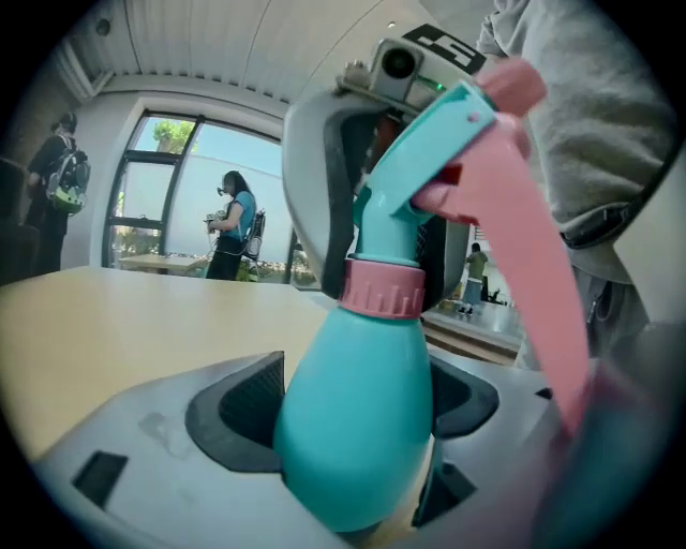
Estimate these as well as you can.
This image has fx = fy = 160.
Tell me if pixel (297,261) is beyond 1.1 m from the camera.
Yes.
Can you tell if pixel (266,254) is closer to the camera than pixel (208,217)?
No.
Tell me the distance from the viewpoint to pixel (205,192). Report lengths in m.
1.52 m.
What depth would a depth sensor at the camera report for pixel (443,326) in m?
2.44 m.
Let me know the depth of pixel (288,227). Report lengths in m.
2.25 m.
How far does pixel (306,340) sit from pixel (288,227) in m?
2.22 m.
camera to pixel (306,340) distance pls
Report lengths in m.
0.32 m.
